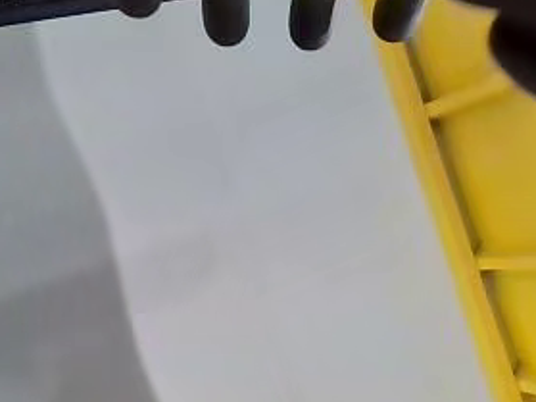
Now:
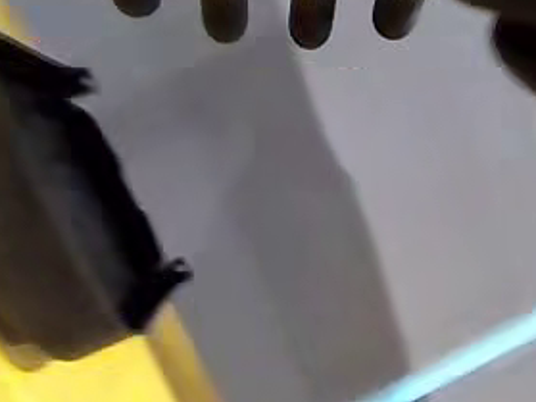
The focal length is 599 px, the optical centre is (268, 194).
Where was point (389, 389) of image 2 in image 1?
out of view
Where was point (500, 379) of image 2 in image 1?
out of view
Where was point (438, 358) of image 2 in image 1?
out of view
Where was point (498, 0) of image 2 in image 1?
on the gripper
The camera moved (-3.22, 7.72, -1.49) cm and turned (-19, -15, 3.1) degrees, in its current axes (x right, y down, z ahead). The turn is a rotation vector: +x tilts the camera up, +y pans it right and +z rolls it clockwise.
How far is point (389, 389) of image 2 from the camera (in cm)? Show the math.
Match in image 1: out of view, so can't triangulate
Depth ≈ 93.5 cm
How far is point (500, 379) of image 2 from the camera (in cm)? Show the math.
Match in image 1: out of view, so can't triangulate
Depth ≈ 95.9 cm
